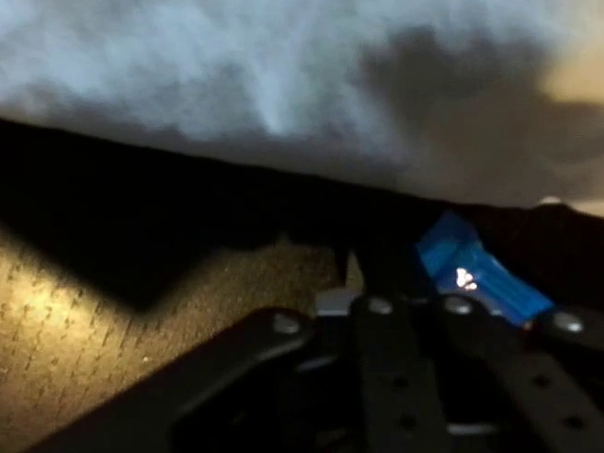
Estimate depth: the point at (504, 325). In mm, please. Write numbers in words.
Answer:
one hundred twenty-six millimetres
Along the viewing direction, how far away is the shiny blue-wrapped candy bar at (492, 280), in mm? Write numbers in words.
Answer:
one hundred eighty-eight millimetres
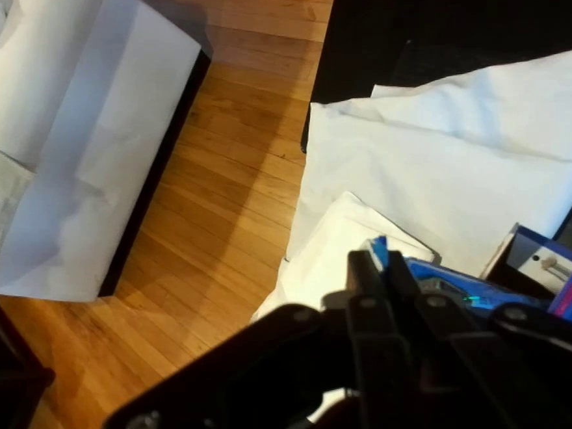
Estimate depth: the point at (125, 210). In mm, please. Write numbers in words.
Answer:
one thousand seven hundred eighty-one millimetres
Along the viewing direction, how far away is the point at (409, 239), in mm? Write numbers in words.
Answer:
three hundred eighty-three millimetres
